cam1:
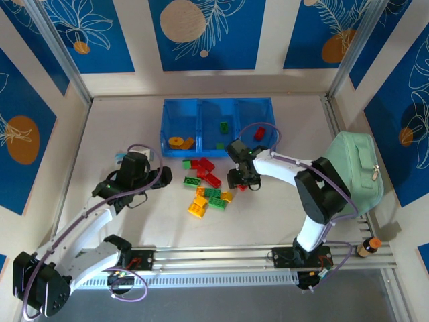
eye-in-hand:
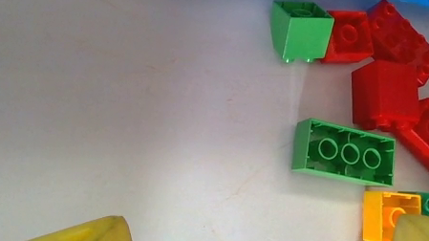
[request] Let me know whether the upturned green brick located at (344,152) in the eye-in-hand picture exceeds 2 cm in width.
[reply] yes
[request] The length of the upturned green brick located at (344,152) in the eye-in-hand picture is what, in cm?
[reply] 6.7 cm
